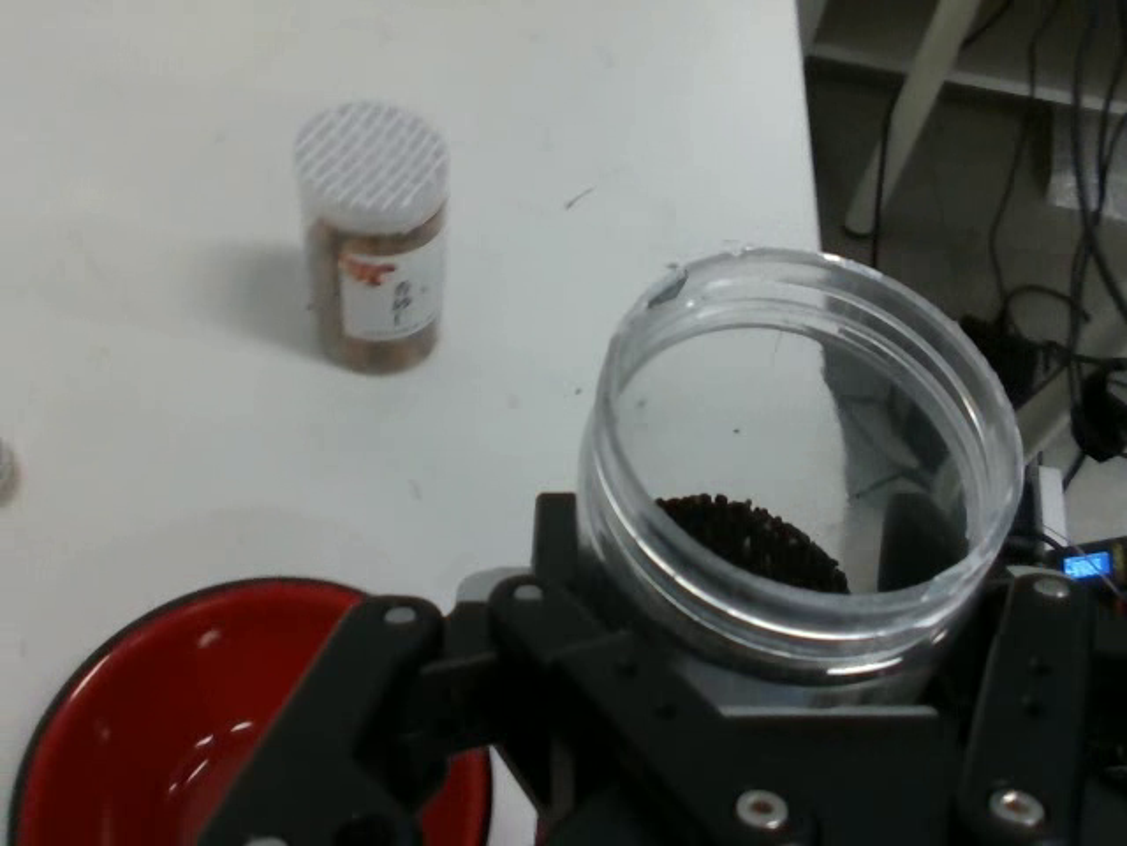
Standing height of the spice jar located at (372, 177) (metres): 0.117
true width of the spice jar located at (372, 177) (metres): 0.059
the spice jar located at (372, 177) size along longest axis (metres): 0.127
